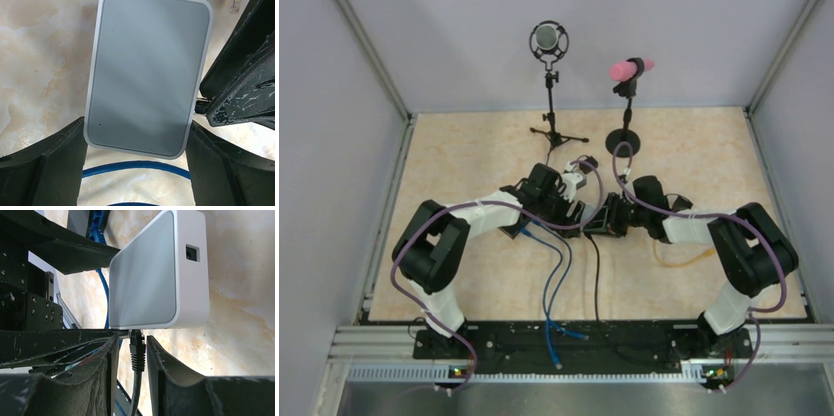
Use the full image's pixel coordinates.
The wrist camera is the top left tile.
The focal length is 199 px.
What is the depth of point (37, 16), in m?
0.139
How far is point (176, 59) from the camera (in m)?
0.120
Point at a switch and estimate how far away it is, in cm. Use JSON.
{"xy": [146, 71], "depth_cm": 12.2}
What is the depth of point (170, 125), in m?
0.128
